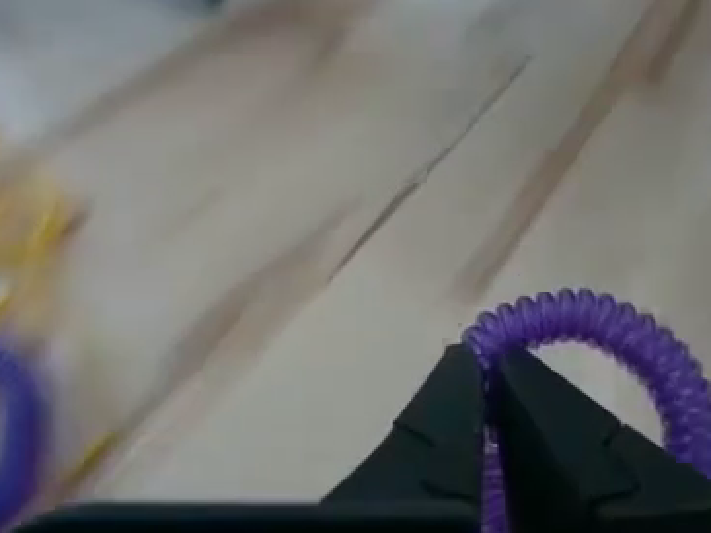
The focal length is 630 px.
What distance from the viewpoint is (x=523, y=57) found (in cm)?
29.2

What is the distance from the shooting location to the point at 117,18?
30.6cm

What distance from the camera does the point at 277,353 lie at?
18.4 centimetres

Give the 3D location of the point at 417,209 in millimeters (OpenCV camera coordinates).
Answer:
(23, -20, 223)

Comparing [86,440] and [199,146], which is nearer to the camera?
[86,440]

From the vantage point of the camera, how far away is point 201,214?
0.723ft

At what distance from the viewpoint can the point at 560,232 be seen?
21.5 centimetres

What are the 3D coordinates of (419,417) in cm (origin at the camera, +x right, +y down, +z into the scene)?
(0.8, 1.8, 7.7)

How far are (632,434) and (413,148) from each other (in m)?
0.187

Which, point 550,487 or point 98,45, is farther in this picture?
point 98,45

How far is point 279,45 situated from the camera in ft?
0.961

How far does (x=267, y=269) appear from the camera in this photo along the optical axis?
204mm

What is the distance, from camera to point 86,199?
22.5cm

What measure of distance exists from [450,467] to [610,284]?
156mm

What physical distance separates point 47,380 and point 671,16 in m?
0.337

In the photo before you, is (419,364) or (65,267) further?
(65,267)

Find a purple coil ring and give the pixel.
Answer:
(622, 355)

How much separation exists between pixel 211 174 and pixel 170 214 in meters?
0.023
